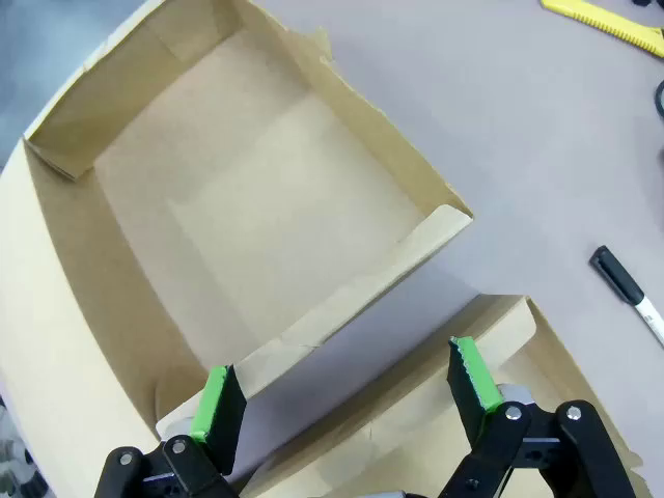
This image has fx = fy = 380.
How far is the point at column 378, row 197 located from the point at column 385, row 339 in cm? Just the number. 9.2
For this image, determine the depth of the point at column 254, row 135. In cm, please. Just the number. 25.7
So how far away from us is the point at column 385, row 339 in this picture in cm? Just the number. 23.5
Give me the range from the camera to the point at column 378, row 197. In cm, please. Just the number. 24.1
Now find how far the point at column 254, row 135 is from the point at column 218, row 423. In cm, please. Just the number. 20.5
